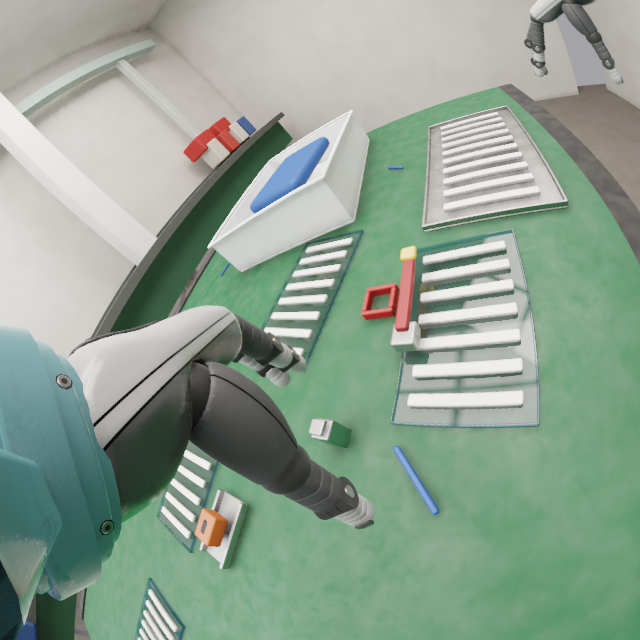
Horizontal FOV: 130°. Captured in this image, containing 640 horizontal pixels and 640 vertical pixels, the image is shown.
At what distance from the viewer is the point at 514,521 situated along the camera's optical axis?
0.18m

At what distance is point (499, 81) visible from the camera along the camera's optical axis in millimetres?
1625

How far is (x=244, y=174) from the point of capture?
1.88 metres

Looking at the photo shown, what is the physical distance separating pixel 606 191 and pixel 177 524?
102.6 centimetres

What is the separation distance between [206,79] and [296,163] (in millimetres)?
3101

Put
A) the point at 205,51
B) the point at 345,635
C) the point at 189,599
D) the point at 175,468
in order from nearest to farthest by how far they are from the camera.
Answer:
the point at 175,468, the point at 345,635, the point at 189,599, the point at 205,51

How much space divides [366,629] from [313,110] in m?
3.60

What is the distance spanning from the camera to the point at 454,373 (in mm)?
308

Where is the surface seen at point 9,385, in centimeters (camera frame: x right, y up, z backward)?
(-5.0, -1.0, -2.4)

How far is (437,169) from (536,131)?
301 millimetres

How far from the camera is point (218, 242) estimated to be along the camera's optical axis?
0.80 meters

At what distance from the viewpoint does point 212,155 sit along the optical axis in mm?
2063

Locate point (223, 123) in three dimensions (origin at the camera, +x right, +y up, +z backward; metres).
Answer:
(-0.913, 1.860, -2.112)

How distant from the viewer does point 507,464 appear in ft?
0.72

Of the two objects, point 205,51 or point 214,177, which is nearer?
point 214,177

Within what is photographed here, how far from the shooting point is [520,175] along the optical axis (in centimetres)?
39.0

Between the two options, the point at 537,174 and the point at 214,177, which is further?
the point at 214,177

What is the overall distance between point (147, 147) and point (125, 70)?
91.4 centimetres

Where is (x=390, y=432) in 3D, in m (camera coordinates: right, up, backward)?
(0.089, -0.141, -0.328)

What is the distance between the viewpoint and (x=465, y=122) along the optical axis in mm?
614

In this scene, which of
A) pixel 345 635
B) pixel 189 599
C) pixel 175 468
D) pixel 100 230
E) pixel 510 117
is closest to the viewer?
pixel 175 468

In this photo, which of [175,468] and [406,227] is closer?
[175,468]

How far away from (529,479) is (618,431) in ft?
0.37
